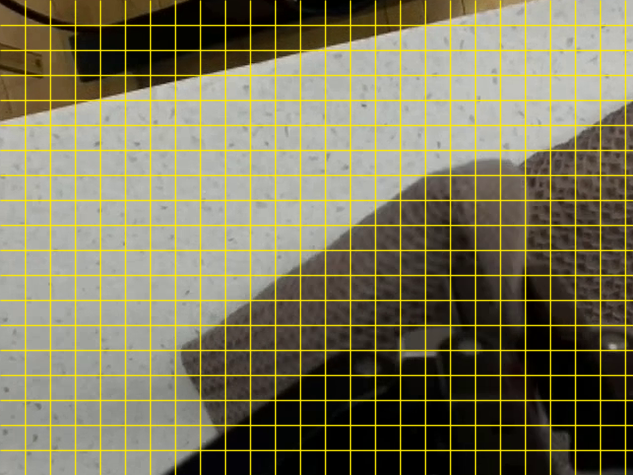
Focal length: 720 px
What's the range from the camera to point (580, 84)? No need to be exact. 26 cm
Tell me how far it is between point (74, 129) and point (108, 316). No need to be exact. 8 cm
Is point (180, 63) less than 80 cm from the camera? no
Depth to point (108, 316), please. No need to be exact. 31 cm
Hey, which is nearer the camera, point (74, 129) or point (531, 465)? point (531, 465)
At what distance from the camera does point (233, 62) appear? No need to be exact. 116 cm
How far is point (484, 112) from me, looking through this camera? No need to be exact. 27 cm
